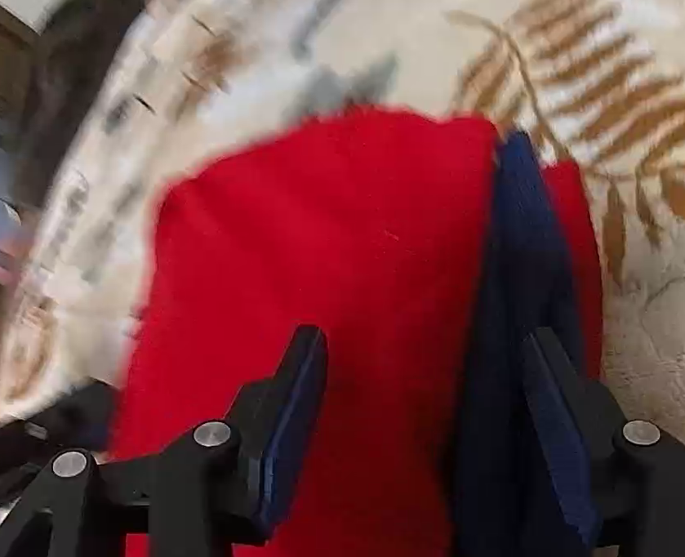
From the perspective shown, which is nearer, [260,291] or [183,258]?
[260,291]

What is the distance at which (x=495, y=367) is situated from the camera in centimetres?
12.6

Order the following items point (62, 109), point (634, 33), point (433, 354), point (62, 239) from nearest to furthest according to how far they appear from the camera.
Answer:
point (433, 354) → point (634, 33) → point (62, 239) → point (62, 109)

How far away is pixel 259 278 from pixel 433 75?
0.459 ft

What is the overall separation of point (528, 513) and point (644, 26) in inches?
7.49

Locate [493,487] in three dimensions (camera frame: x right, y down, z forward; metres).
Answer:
(0.036, 0.054, 0.114)

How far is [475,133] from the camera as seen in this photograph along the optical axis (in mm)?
152

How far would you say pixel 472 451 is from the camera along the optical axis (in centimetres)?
11.8

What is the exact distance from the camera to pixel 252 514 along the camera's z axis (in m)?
0.071

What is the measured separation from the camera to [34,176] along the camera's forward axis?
26.32 inches

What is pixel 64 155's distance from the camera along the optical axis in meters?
0.660

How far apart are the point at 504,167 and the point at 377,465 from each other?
0.098m

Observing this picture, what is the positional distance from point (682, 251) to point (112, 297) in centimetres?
36.6

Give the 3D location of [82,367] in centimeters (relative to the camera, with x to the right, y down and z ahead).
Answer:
(-20.7, 7.6, 35.7)

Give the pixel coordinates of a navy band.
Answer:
(527,267)

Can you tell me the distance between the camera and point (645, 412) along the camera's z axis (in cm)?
12.4

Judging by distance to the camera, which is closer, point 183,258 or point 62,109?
point 183,258

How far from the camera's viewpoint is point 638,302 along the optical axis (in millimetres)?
136
